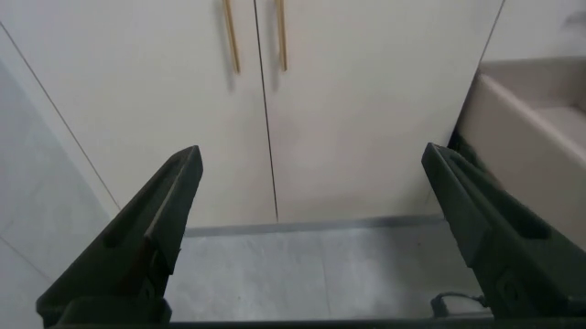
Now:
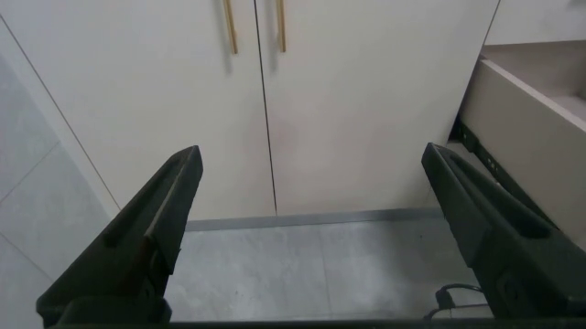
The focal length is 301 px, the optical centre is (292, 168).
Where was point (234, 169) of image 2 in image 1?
[236, 178]
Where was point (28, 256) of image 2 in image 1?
[37, 266]
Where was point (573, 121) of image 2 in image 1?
[564, 139]
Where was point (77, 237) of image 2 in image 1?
[83, 245]
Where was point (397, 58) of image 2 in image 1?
[396, 74]
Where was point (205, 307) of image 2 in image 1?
[208, 312]
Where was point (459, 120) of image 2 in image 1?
[457, 131]
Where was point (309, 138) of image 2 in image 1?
[310, 149]
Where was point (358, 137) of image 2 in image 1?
[357, 148]
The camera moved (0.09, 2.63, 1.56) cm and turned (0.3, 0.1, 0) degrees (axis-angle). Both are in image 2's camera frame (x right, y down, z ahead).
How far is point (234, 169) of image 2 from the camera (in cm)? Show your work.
Same point in image 1: (236, 178)
Lens distortion: small
Corrected for the turn = (236, 178) rotated by (-0.3, -0.1, 0) degrees = (235, 180)
Parallax in y = 180 - 169 = 11 px
Pixels from centre = 180 - 168 = 12 px
Depth = (focal length * move down - pixels from centre * move ahead) / parallax = (301 * 2.63 - 12 * 1.56) / 11 = (791.63 - 18.72) / 11 = 772.91 / 11 = 70.3 cm
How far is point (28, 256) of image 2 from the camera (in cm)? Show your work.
Same point in image 1: (37, 266)
Lens distortion: small
Corrected for the turn = (37, 266) rotated by (-0.3, -0.1, 0) degrees = (36, 268)
Parallax in y = 268 - 256 = 12 px
Pixels from centre = 268 - 168 = 100 px
Depth = (focal length * move down - pixels from centre * move ahead) / parallax = (301 * 2.63 - 100 * 1.56) / 12 = (791.63 - 156) / 12 = 635.63 / 12 = 53.0 cm
